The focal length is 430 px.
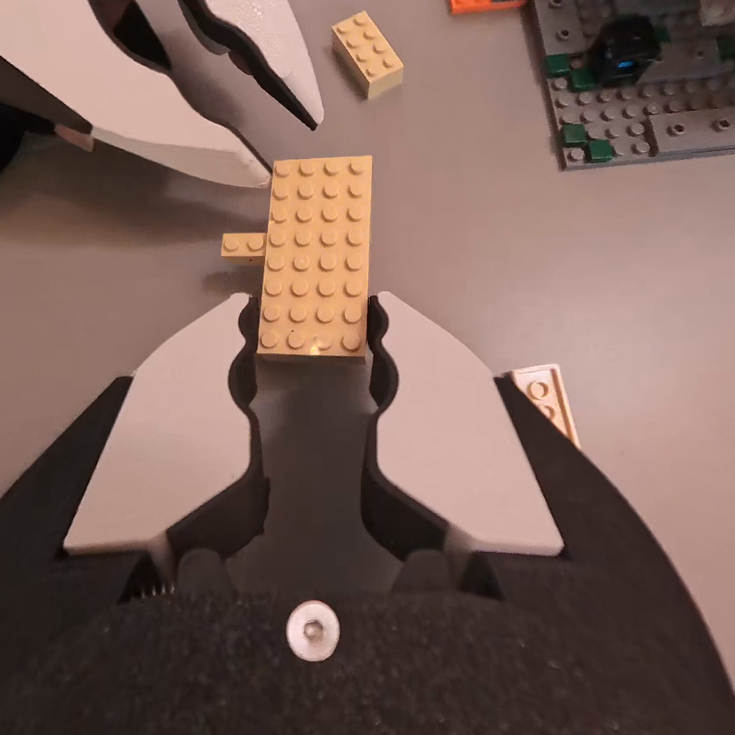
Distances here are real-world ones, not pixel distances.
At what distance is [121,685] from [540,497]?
6.2 centimetres

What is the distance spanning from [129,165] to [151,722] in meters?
0.187

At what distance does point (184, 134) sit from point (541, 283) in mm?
134

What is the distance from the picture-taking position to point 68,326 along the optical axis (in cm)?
15.4

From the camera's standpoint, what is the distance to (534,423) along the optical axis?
0.088m

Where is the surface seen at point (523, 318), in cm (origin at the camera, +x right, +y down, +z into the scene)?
(5.6, -2.0, 16.7)

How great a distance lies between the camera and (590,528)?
0.235 ft

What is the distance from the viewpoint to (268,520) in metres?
0.152

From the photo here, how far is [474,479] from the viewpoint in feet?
0.251

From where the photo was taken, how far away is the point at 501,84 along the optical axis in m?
0.179

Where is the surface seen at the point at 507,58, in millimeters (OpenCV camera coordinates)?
(58, -132, 180)

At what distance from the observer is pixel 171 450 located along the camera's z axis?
0.244 feet

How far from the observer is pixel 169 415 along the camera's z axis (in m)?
0.080

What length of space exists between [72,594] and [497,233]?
0.546ft

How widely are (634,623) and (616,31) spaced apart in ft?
0.640

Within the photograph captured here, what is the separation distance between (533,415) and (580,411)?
85 mm

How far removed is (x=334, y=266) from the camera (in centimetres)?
12.9

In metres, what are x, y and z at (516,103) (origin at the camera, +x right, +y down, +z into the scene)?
(0.060, -0.110, 0.178)
